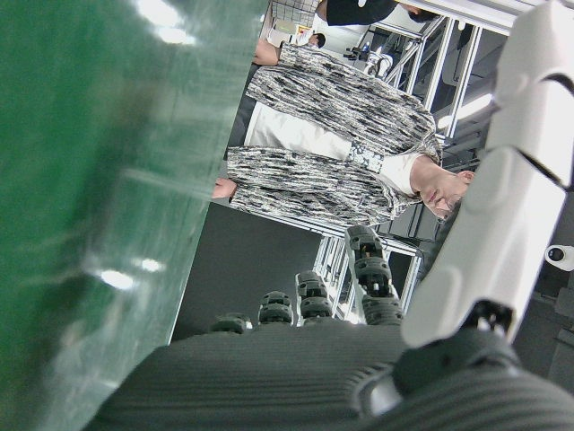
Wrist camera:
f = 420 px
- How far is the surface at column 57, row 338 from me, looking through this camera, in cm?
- Roughly 10.8 centimeters.
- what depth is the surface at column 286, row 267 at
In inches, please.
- About 27.2 inches from the camera.
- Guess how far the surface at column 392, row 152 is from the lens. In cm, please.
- Looks like 134.5 centimeters.
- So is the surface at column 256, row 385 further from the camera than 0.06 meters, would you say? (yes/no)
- Yes.
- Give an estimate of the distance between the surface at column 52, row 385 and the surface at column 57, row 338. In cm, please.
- Estimated: 1.7 centimeters.
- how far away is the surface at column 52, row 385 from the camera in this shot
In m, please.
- 0.114 meters, roughly.
